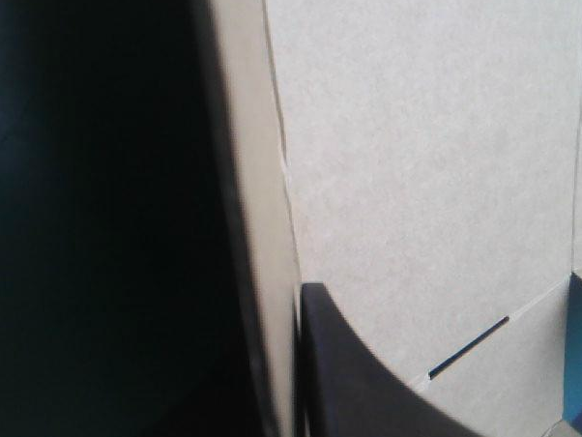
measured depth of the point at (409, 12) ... 16 centimeters
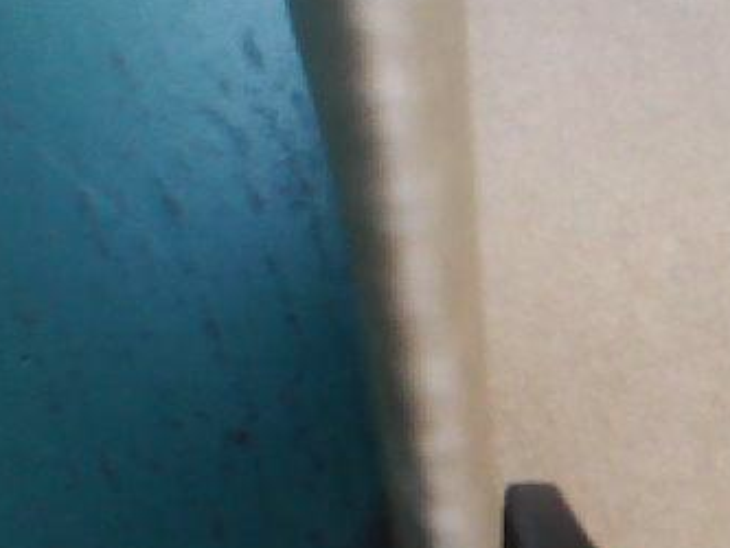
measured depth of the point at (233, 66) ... 24 centimeters
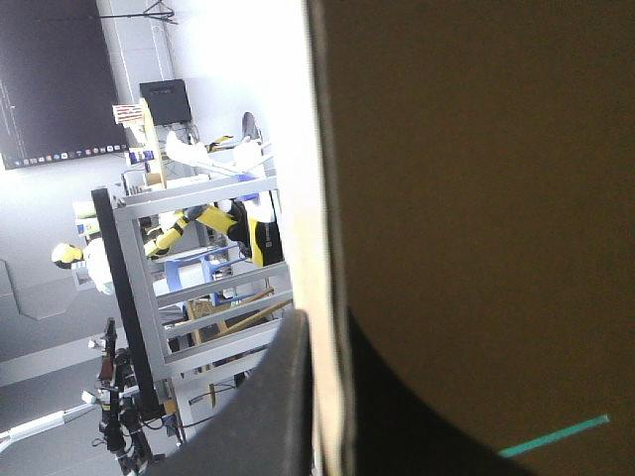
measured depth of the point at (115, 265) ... 155 centimeters
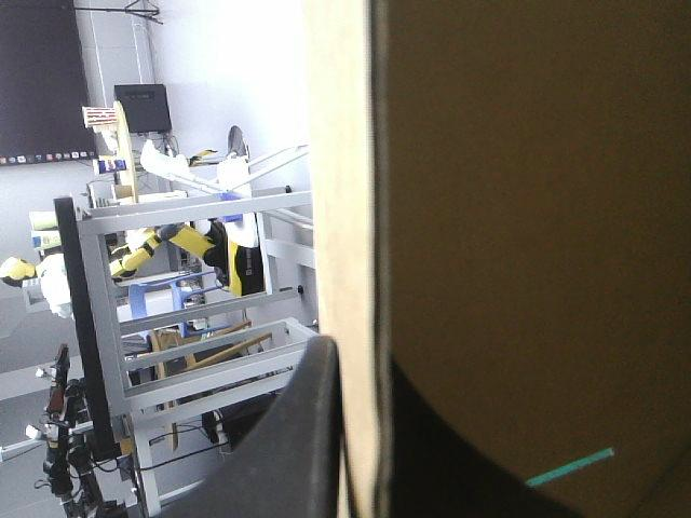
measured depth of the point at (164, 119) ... 477 centimeters
